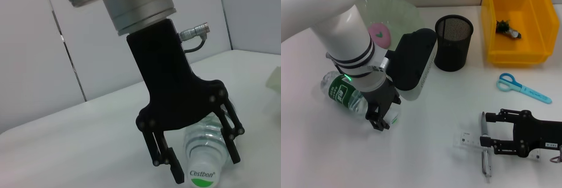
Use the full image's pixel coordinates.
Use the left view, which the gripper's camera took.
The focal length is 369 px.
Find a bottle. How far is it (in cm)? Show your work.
Pixel: (205, 152)
Endpoints: (185, 155), (227, 150)
Span in pixels = sqrt((227 - 185)**2 + (155 - 150)**2) = 42 px
Real span ~ 4.4 cm
Depth = focal length * real span / span in pixels = 369 * 4.4 / 42 = 38.7 cm
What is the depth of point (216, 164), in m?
0.360
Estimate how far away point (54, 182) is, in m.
0.503
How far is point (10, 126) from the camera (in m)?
0.829
